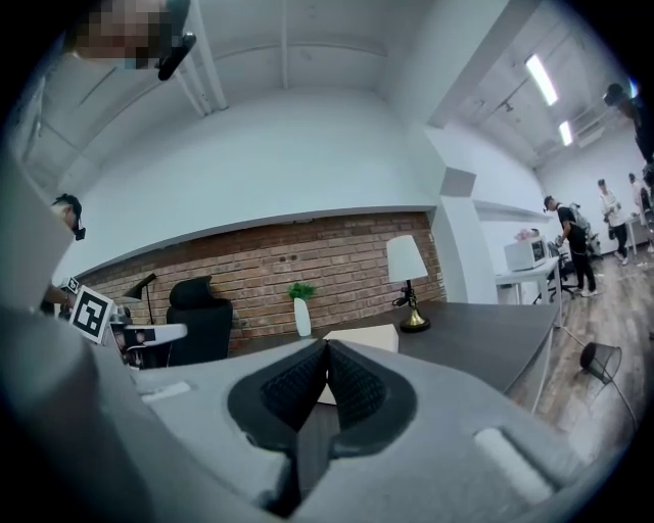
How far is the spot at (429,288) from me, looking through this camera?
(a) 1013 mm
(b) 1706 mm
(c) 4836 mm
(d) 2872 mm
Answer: a
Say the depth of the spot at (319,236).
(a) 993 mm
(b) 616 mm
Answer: a
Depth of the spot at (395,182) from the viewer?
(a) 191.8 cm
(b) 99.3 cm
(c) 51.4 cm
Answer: b
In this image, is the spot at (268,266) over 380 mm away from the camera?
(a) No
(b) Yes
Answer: b
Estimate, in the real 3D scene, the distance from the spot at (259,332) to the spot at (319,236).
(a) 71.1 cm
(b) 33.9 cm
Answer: a
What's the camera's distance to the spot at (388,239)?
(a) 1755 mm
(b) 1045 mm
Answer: b
